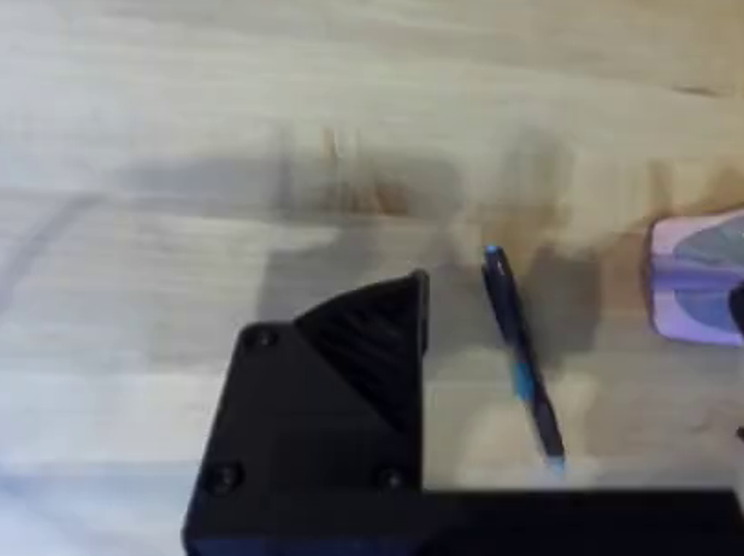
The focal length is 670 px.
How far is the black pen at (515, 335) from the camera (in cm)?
39.3
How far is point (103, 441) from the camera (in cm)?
33.6
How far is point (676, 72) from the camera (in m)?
0.42
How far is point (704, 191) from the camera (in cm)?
41.8
